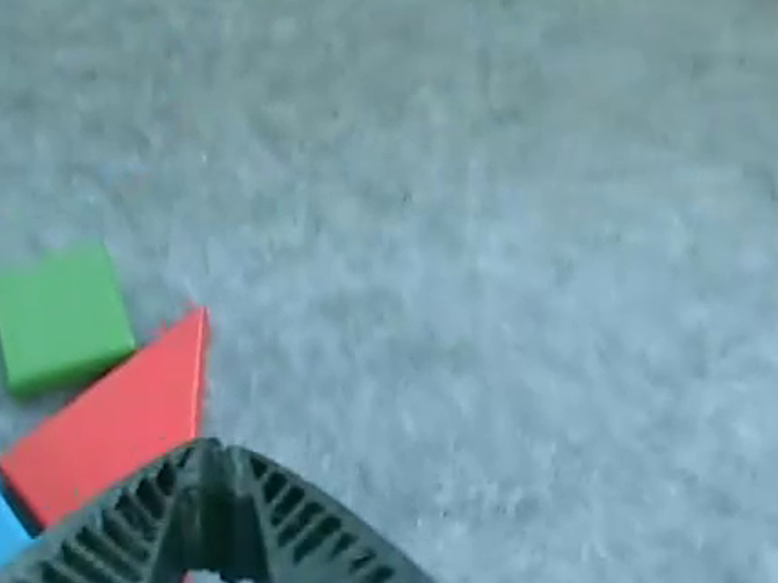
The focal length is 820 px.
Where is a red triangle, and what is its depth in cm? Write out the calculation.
Position in the image: (141, 410)
Edges: (23, 501), (205, 365)
Size in pixels = √((205 - 23)² + (501 - 365)²) = 227 px
Real size ≈ 5.5 cm
Distance = focal length × real size / size in pixels = 820 × 5.5 / 227 = 19.9 cm
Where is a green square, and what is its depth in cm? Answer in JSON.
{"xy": [57, 310], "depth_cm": 22.2}
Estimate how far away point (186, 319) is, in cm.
21.9
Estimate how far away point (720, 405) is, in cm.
23.7
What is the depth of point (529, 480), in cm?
22.0
